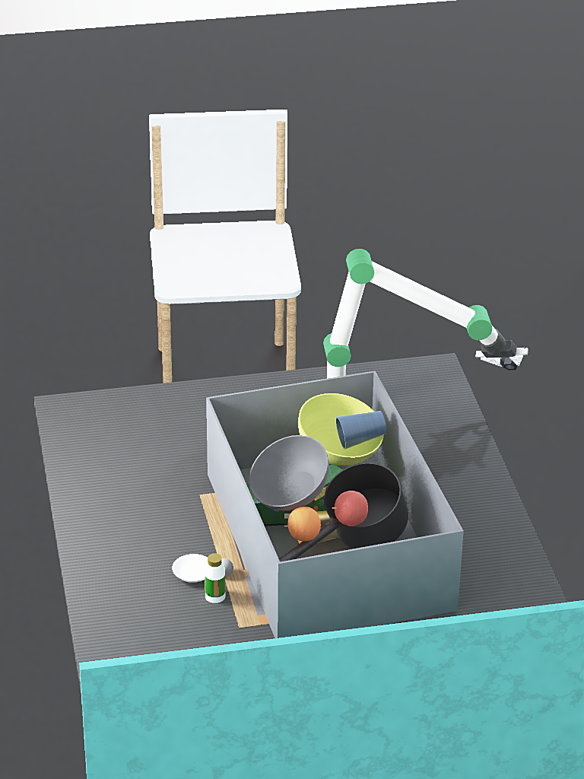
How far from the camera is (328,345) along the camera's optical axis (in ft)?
16.32

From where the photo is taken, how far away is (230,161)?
21.355 ft

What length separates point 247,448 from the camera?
4.88 m

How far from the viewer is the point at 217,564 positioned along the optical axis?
4486 mm

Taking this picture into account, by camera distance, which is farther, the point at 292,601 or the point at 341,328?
the point at 341,328

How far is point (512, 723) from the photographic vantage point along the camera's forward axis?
4377 mm

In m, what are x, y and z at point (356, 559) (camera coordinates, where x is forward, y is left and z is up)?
(4.358, -0.132, -0.350)

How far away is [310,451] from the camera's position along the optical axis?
4599 millimetres

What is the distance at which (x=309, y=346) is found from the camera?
690.9cm

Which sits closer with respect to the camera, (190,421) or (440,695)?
(440,695)

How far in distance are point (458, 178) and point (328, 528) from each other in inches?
137.49

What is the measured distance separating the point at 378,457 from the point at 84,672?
44.21 inches

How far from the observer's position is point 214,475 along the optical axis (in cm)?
481.7

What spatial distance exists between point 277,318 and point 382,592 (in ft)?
8.26

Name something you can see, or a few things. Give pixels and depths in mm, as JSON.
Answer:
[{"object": "cup", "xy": [360, 427], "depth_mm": 4703}, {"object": "pot", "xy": [380, 509], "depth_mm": 4646}]

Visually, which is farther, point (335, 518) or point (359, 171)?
point (359, 171)

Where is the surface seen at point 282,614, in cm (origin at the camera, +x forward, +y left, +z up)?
(438.8, 2.0, -46.6)

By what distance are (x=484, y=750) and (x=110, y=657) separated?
800 millimetres
